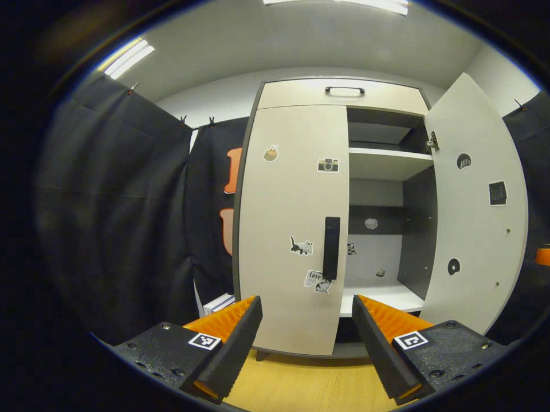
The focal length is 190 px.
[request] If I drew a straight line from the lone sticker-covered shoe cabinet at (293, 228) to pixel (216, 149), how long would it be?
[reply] 970 millimetres.
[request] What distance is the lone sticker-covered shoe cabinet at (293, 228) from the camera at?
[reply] 398 millimetres.
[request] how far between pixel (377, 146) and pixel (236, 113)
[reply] 1003 millimetres.
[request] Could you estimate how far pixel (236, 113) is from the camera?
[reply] 1143 millimetres.
